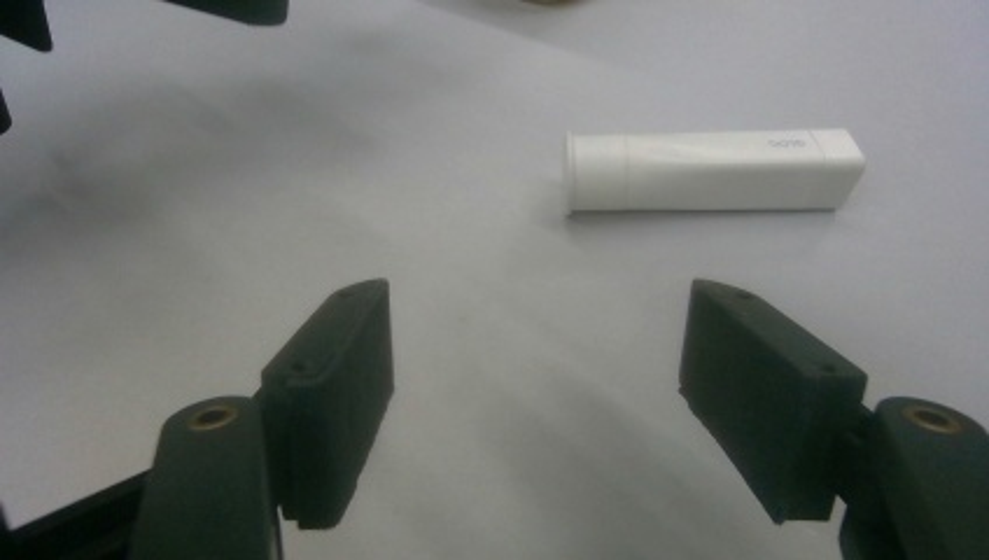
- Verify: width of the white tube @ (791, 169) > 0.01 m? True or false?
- True
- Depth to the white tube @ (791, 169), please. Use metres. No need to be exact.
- 0.15 m
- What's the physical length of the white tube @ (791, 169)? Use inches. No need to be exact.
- 4 in
